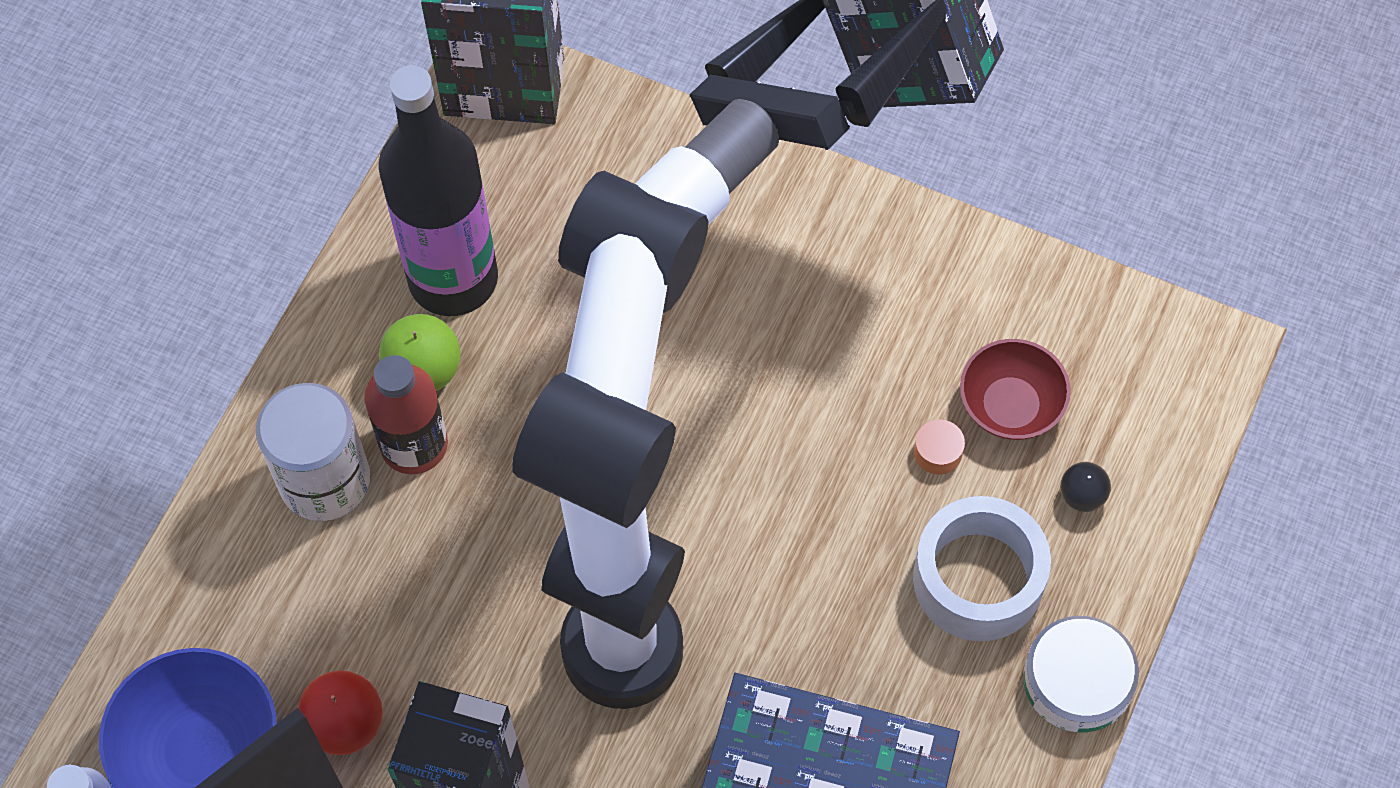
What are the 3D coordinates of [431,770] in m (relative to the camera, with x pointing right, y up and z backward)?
(-0.181, -0.254, -1.634)

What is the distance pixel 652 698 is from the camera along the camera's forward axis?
1855 millimetres

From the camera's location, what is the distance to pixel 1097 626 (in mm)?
1850

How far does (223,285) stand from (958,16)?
1511 mm

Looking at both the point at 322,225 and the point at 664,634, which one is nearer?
the point at 664,634

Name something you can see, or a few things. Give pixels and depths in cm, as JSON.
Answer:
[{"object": "ball", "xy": [1085, 486], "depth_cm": 189.5}, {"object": "bowl", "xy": [1015, 389], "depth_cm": 196.8}]

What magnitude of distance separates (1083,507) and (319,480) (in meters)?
0.596

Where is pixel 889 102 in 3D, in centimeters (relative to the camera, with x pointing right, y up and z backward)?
(14.2, 21.8, -180.8)

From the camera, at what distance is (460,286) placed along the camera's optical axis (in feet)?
6.433

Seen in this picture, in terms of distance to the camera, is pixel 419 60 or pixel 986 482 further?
pixel 419 60

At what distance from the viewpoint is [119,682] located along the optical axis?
1.874 metres

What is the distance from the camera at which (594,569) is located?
1.637 m

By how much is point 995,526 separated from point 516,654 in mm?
388

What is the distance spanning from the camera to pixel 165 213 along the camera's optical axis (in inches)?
121.11

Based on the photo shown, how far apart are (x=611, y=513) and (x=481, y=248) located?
1.650 feet

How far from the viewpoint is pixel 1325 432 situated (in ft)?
9.632

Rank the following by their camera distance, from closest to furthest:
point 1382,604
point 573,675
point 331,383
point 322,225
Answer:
point 573,675
point 331,383
point 1382,604
point 322,225

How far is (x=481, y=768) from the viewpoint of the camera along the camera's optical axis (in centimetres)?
163.4
